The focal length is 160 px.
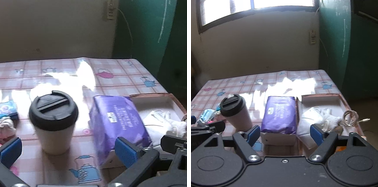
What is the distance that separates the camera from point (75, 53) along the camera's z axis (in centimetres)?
127.0

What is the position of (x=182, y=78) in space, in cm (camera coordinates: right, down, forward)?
(58.1, -10.5, 94.7)

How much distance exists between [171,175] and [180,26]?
2.819 ft

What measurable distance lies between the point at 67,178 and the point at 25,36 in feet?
3.44

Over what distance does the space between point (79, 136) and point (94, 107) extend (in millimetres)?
73

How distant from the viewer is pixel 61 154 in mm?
312

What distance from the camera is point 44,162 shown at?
29.2 centimetres

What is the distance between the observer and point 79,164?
0.986 ft

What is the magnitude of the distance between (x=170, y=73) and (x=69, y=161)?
811mm

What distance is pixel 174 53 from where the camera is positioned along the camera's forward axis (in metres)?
0.81

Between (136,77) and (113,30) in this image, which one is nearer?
(136,77)

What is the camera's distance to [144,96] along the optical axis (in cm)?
46.7

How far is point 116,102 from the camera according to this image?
35.6cm

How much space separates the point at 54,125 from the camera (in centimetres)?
23.0

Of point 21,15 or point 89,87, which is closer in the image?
point 89,87

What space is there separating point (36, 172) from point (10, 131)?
0.349 feet

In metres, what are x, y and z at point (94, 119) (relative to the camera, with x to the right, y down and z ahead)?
(0.003, 0.056, 0.352)

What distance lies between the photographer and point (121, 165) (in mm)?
302

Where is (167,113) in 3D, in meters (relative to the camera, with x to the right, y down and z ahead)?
(0.206, 0.051, 0.419)

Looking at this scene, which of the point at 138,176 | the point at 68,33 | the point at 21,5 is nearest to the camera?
the point at 138,176

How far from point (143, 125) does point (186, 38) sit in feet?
2.35

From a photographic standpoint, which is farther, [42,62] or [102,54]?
[102,54]

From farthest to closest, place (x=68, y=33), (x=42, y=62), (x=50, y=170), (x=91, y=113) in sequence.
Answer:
(x=68, y=33) → (x=42, y=62) → (x=91, y=113) → (x=50, y=170)
